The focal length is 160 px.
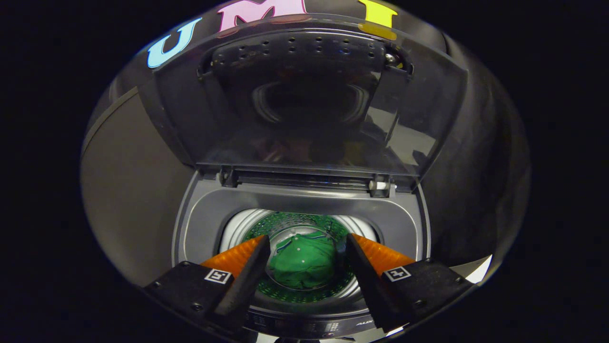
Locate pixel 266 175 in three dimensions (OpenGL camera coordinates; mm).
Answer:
(-63, 5, -229)

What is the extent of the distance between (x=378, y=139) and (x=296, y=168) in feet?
0.389

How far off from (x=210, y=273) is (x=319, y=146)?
0.181 metres

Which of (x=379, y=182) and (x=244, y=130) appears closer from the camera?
(x=244, y=130)

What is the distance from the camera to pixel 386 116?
0.466ft

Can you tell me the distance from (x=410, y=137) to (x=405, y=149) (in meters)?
0.021

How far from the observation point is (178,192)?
215 mm

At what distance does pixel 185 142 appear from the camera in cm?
19.0

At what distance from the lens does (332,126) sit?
16.1 cm

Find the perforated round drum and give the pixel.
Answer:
[247, 224]

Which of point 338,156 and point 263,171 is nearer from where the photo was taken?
point 338,156

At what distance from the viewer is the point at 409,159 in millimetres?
184

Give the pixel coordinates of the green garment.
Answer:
(304, 264)

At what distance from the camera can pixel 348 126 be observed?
0.520ft

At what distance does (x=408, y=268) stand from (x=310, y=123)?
0.174 meters

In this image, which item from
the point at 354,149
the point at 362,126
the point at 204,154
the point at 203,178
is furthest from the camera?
the point at 203,178

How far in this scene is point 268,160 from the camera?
0.696ft

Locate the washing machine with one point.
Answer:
(304,209)

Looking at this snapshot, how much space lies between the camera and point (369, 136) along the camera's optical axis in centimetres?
16.6

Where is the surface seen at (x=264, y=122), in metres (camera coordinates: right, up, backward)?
(-0.049, 0.072, -0.163)
